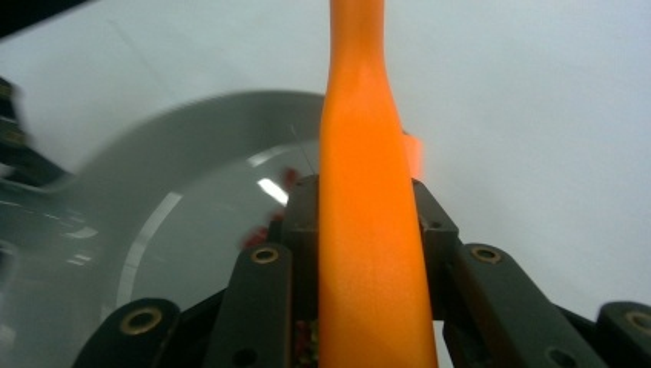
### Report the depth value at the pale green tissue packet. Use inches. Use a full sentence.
No pale green tissue packet in view, so I can't say.

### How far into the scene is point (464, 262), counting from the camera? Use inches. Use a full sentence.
Along the camera's viewing axis, point (464, 262) is 2.7 inches out.

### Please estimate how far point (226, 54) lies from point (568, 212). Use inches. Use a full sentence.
Point (226, 54) and point (568, 212) sit about 9.2 inches from each other.

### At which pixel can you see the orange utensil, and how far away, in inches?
(369, 253), 2.9 inches

